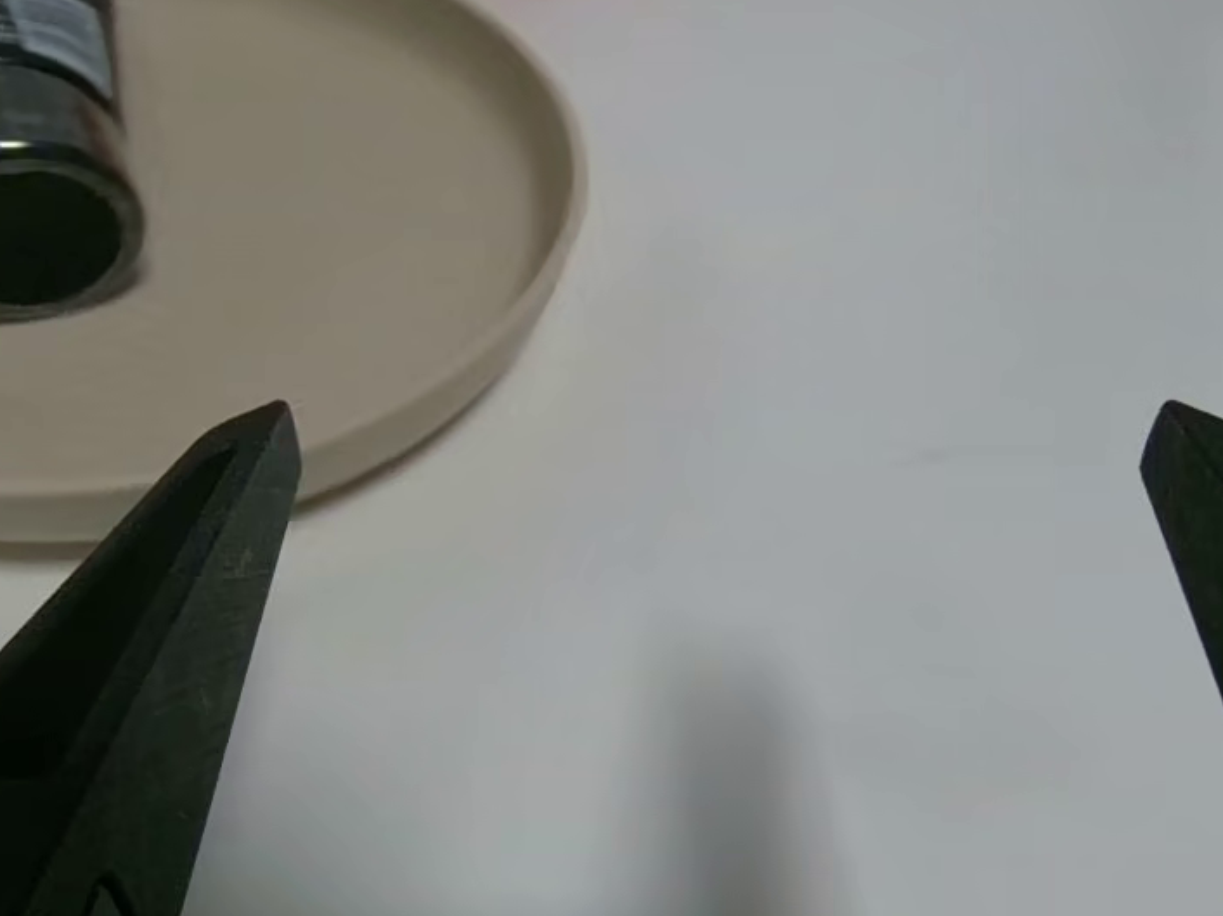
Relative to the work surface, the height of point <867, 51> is 0.0 cm.
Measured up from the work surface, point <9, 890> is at 11.9 cm.
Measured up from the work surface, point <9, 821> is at 11.7 cm.
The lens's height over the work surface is 19.4 cm.
